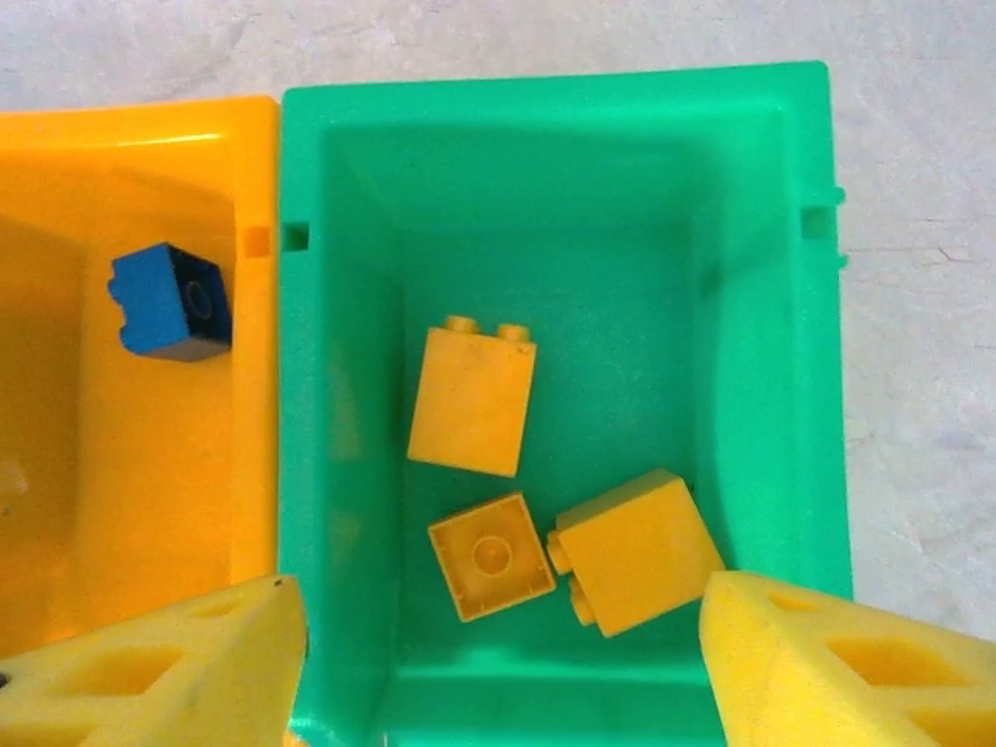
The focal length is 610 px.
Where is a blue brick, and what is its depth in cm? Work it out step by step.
Position in the image: (167, 288)
Edges: (157, 244), (183, 359)
Size in pixels = √((183 − 157)² + (359 − 244)²) = 118 px
True size ≈ 3.7 cm
Distance = focal length × true size / size in pixels = 610 × 3.7 / 118 = 19.1 cm
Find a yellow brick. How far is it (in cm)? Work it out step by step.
Position in the image: (475, 385)
Edges: (461, 467), (482, 335)
Size in pixels = √((482 − 461)² + (467 − 335)²) = 134 px
True size ≈ 3.8 cm
Distance = focal length × true size / size in pixels = 610 × 3.8 / 134 = 17.3 cm
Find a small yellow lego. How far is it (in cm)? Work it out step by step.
Position in the image: (489, 551)
Edges: (473, 507), (509, 606)
Size in pixels = √((509 − 473)² + (606 − 507)²) = 105 px
True size ≈ 3.3 cm
Distance = focal length × true size / size in pixels = 610 × 3.3 / 105 = 19.2 cm
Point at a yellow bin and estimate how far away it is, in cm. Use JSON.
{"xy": [140, 459], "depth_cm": 21.7}
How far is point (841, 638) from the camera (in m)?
0.069
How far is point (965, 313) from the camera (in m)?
0.194
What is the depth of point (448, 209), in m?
0.188
